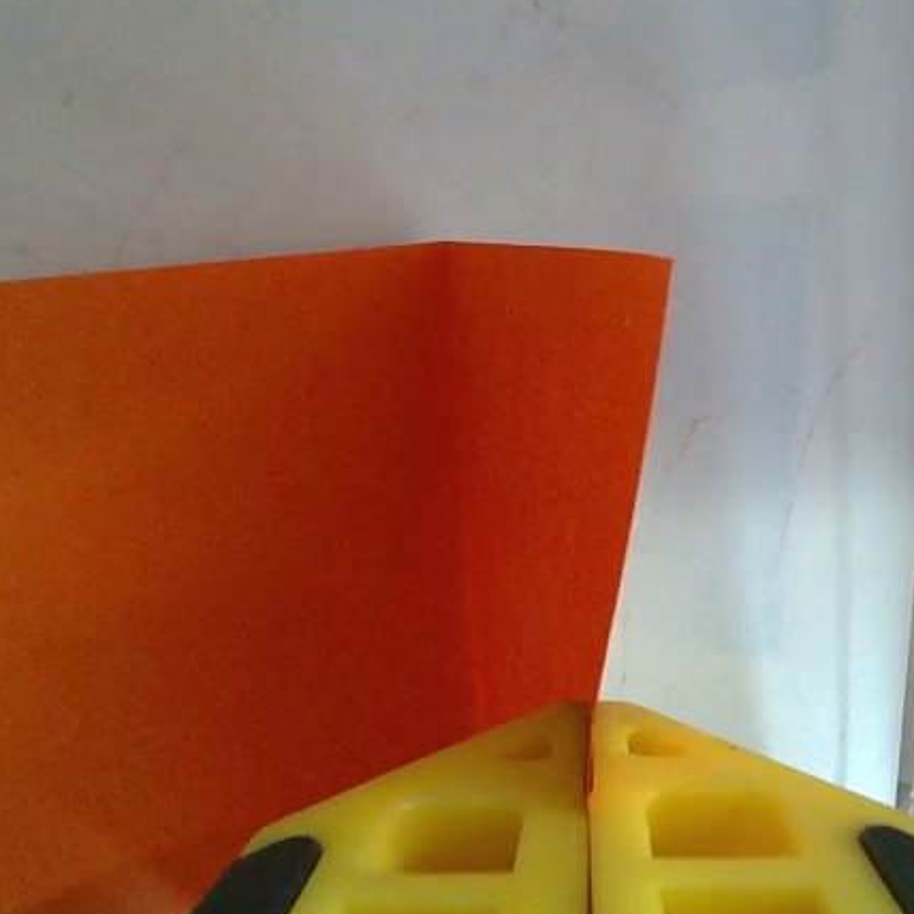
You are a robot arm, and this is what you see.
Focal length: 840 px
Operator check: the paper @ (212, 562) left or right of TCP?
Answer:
Left, no doubt.
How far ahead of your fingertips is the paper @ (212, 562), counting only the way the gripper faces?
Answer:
2.6 centimetres forward.
